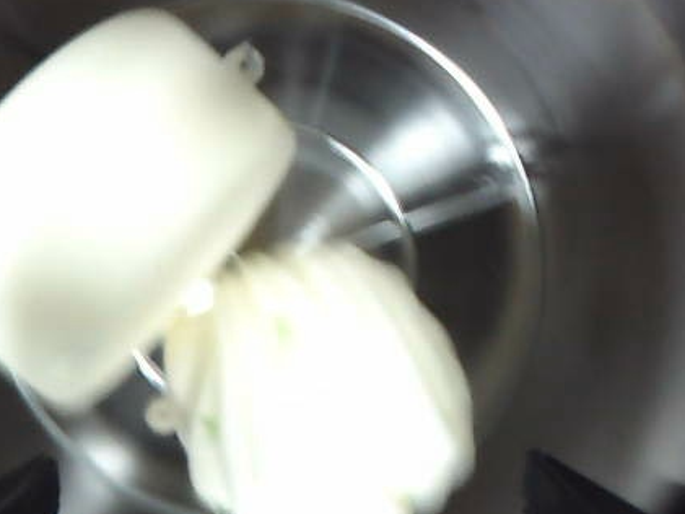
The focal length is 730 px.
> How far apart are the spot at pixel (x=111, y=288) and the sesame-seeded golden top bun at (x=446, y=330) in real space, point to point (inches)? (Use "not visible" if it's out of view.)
not visible
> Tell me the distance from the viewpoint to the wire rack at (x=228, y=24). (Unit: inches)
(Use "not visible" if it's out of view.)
not visible
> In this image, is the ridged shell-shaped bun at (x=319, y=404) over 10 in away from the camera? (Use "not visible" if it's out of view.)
No.
